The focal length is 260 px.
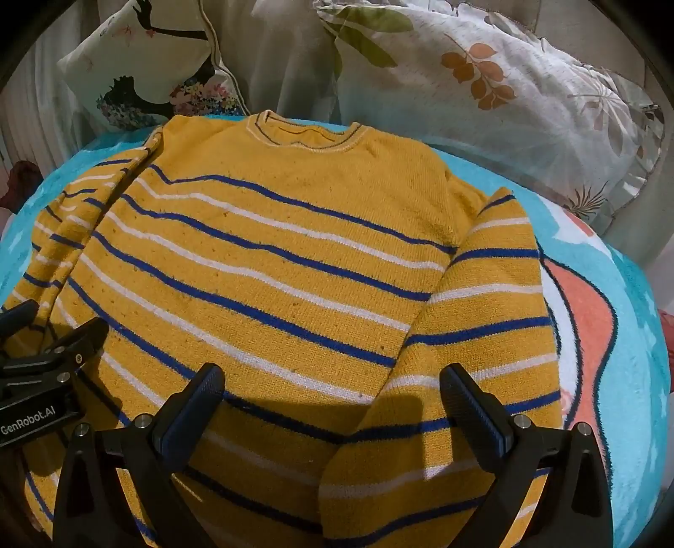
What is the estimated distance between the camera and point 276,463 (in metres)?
0.09

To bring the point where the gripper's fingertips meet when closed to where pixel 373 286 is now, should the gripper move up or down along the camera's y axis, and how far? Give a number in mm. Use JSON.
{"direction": "up", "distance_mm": 37}

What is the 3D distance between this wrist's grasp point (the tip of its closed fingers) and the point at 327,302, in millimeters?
30

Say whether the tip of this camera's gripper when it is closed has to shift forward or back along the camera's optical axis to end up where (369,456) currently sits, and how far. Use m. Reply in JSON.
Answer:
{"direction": "back", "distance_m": 0.044}

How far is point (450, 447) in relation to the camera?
85 mm

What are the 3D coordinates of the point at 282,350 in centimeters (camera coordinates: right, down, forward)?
(-2.4, 2.9, 11.6)

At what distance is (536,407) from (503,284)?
0.07m

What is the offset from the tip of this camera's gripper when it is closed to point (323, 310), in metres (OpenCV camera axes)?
(-0.007, -0.026, 0.000)

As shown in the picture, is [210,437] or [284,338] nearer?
[210,437]

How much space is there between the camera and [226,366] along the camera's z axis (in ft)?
0.36

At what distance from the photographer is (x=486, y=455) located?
6.0cm

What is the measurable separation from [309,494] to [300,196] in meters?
0.17

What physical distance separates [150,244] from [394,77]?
281mm

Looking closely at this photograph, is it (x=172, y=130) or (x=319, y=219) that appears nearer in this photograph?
(x=319, y=219)

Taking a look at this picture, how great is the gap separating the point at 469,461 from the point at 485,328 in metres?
0.06

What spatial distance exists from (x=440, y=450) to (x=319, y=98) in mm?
406

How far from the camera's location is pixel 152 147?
0.627ft

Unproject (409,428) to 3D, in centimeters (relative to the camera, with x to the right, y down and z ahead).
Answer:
(3.0, 5.6, 9.0)

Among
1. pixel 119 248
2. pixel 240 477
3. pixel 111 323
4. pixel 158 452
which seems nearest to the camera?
pixel 158 452

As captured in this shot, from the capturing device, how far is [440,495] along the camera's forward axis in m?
0.07

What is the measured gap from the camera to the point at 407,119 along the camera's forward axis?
0.815 ft

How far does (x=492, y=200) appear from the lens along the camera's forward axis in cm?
14.6

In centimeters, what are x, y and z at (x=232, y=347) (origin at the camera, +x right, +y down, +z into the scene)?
(-4.8, 2.8, 11.4)

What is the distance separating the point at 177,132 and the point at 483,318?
34.9 cm

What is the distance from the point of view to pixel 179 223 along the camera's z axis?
154mm

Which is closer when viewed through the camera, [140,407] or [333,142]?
[140,407]

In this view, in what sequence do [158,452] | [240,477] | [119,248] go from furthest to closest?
[119,248]
[240,477]
[158,452]
